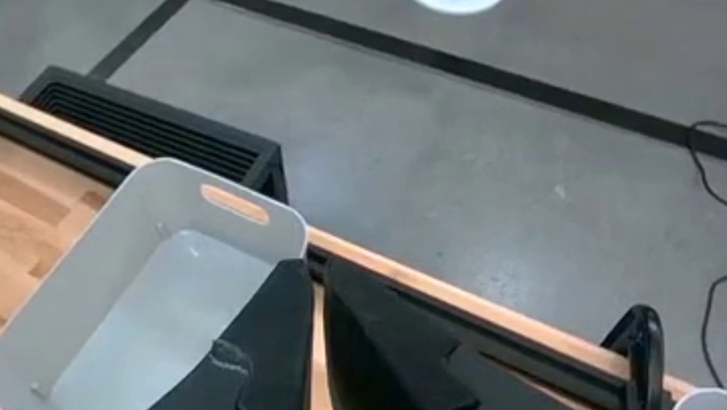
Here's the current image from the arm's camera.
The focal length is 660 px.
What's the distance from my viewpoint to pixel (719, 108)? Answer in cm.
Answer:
173.7 centimetres
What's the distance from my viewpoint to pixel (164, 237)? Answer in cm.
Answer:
49.8 centimetres
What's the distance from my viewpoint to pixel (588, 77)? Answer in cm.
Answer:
180.2 centimetres
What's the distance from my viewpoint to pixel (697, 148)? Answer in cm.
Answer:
166.2 centimetres
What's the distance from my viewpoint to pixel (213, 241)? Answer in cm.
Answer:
50.0 centimetres
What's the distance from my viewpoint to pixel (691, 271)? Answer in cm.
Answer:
146.4 centimetres
